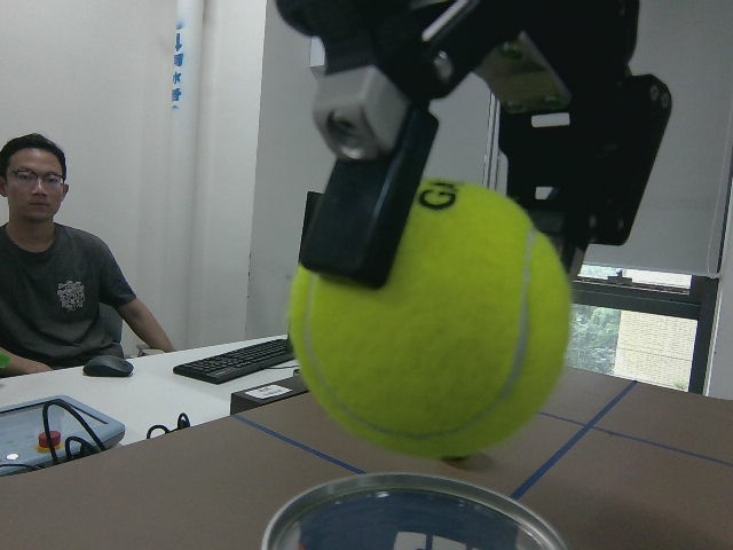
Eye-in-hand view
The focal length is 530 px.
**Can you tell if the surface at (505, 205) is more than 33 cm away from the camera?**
no

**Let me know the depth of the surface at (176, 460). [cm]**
62.5 cm

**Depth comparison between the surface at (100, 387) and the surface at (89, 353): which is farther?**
the surface at (89, 353)

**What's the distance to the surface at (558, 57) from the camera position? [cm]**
14.9 cm

